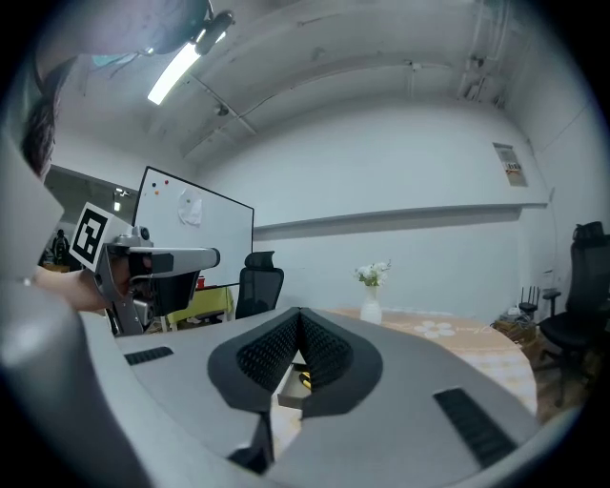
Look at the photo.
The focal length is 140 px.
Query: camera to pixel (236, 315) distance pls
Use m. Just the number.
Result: 1.19
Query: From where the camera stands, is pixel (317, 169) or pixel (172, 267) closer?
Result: pixel (172, 267)
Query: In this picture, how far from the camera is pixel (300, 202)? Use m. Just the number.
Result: 1.51
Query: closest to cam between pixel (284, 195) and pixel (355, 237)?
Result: pixel (355, 237)
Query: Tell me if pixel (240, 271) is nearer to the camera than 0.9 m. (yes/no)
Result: no
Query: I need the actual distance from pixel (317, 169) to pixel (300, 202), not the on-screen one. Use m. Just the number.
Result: 0.42
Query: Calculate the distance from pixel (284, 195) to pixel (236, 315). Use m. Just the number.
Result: 1.35
